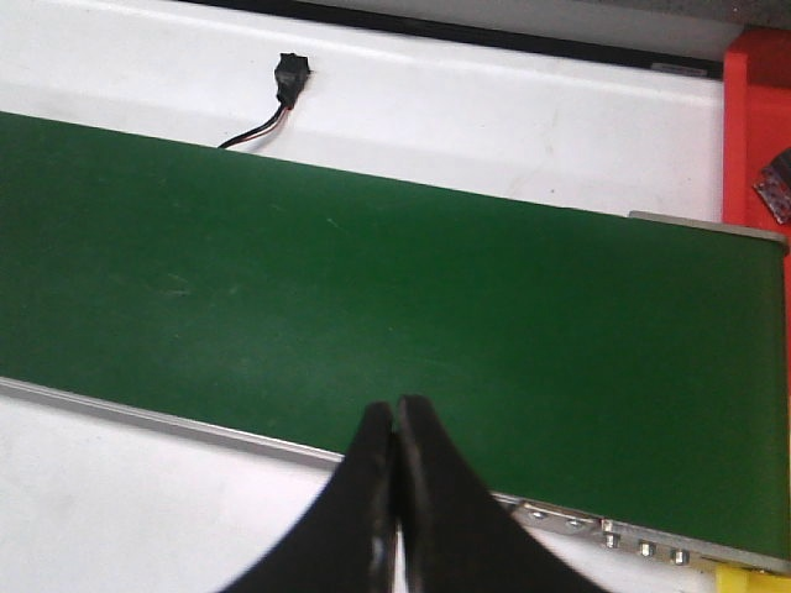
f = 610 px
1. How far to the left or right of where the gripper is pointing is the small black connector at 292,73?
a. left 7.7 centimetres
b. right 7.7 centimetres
a. left 7.7 centimetres
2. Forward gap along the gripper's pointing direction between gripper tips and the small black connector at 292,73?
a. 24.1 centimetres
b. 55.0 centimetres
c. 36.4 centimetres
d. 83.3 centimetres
c. 36.4 centimetres
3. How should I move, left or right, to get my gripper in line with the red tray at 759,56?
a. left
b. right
b. right
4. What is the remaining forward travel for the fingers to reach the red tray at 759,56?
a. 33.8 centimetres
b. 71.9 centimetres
a. 33.8 centimetres
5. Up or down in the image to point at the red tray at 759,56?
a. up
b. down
a. up
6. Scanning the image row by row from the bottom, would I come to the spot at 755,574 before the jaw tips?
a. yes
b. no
a. yes
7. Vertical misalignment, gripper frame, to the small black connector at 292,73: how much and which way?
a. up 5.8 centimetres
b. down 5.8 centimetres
a. up 5.8 centimetres
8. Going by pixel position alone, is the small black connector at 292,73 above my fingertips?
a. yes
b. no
a. yes
